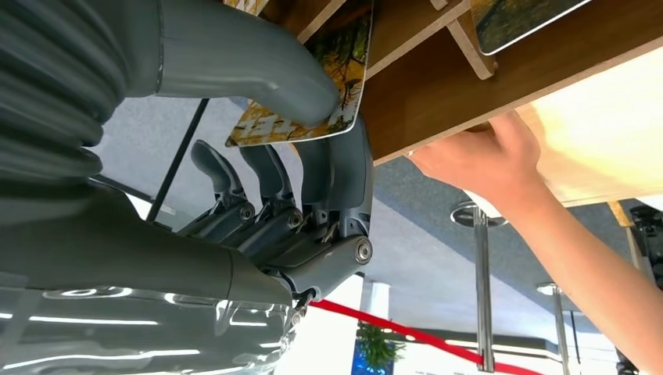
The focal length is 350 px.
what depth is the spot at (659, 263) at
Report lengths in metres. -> The depth is 1.625 metres.
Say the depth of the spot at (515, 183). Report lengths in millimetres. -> Somewhere near 349 millimetres.
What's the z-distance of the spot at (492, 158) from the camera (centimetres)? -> 34.2 centimetres.
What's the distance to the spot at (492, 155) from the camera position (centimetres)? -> It's 34.1 centimetres away.
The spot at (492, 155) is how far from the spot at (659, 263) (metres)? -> roughly 1.925 metres
